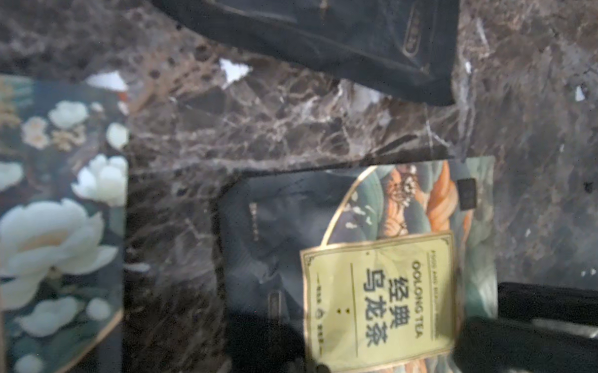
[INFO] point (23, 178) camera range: 6.3 centimetres.
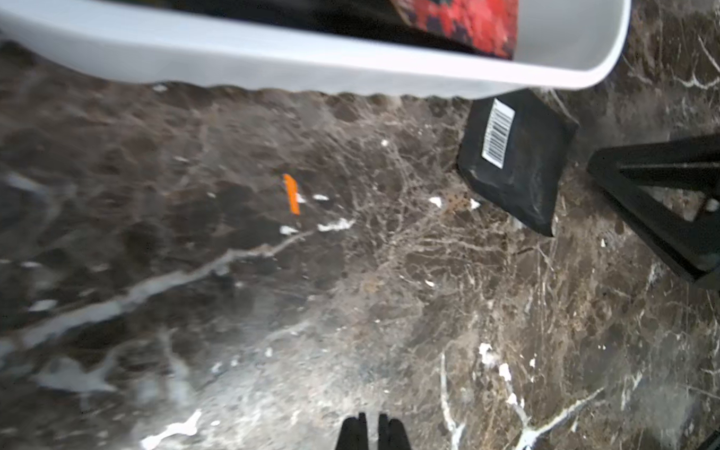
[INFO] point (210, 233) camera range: 13.0 centimetres.
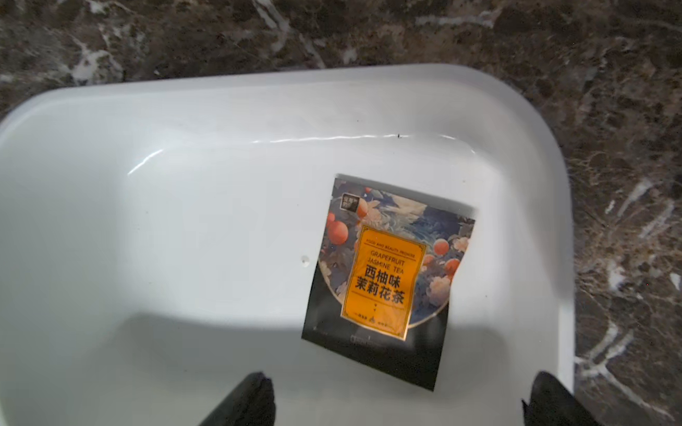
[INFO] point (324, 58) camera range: 19.3 centimetres.
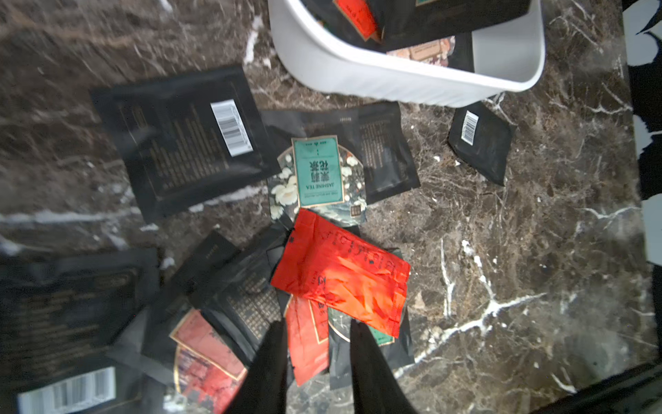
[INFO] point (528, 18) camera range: 20.3 centimetres.
